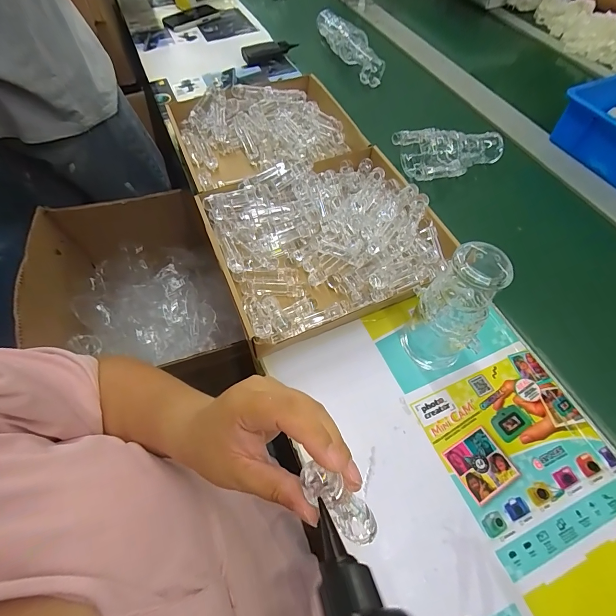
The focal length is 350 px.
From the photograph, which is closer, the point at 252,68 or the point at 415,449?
the point at 415,449

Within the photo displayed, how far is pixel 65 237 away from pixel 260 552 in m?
0.782

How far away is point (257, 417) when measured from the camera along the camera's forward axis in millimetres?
195

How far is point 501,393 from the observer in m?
0.425

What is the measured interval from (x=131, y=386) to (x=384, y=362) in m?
0.294

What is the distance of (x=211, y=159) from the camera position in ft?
2.086

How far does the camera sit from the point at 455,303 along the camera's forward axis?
13.93 inches

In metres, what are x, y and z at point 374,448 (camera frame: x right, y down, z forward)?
(0.077, 0.163, 0.399)

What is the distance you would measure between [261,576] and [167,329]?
0.563 metres

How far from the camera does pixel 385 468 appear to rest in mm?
388

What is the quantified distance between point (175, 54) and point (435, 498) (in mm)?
1130

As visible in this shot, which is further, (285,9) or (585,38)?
(285,9)

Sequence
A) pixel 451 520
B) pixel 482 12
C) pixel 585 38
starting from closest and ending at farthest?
pixel 451 520 < pixel 585 38 < pixel 482 12

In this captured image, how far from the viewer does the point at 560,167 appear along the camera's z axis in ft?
2.182

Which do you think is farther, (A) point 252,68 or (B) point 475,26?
(B) point 475,26

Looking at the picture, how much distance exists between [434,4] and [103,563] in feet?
6.027

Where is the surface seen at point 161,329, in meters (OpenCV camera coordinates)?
(-0.333, 0.050, 0.792)

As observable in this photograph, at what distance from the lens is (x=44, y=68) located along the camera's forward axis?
2.139 ft

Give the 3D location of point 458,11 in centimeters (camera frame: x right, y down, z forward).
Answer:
(53.0, -103.8, 121.5)

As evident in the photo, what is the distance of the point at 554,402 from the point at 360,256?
30.4 cm

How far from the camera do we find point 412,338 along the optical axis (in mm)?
460

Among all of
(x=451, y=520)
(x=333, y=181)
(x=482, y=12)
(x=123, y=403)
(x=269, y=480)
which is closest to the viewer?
(x=269, y=480)

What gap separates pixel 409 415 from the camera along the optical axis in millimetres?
417
